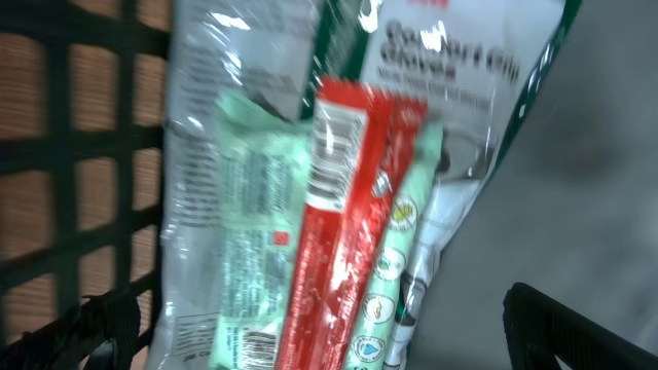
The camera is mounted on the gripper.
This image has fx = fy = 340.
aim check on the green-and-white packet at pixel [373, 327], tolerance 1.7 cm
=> nope
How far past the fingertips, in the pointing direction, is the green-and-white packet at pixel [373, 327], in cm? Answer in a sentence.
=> Only counting the approach direction, the green-and-white packet at pixel [373, 327] is forward of the fingertip plane by 1.8 cm.
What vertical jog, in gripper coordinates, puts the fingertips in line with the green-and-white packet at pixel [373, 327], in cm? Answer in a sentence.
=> The up/down offset of the green-and-white packet at pixel [373, 327] from the tool axis, in the tool frame, is 3.0 cm down.
